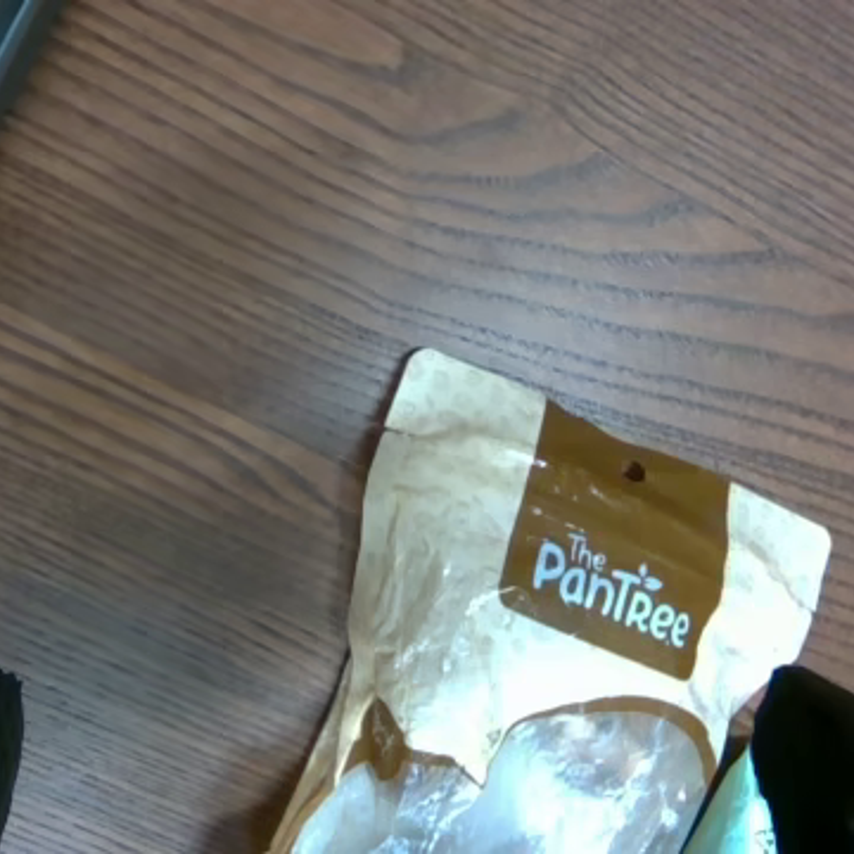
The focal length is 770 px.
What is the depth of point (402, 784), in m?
0.210
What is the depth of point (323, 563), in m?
0.239
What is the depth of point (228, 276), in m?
0.229
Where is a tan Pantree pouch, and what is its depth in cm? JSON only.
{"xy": [589, 582], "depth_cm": 21.5}
